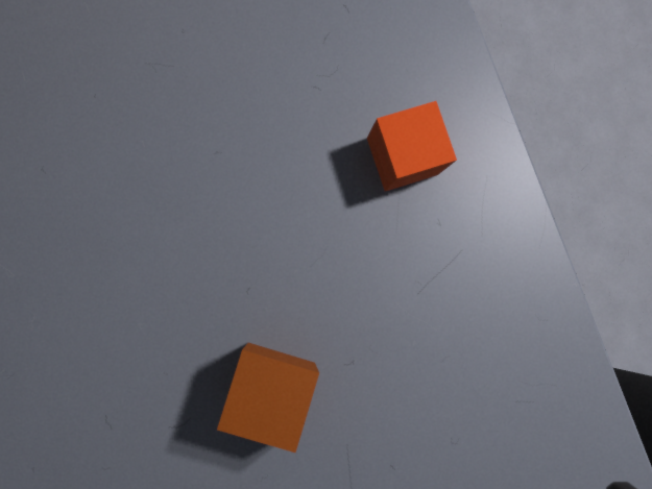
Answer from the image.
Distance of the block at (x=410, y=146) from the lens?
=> roughly 21.2 centimeters
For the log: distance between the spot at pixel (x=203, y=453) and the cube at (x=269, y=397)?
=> roughly 5.2 centimeters
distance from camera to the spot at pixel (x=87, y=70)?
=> roughly 23.2 centimeters
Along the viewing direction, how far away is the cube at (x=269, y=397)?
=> roughly 19.3 centimeters
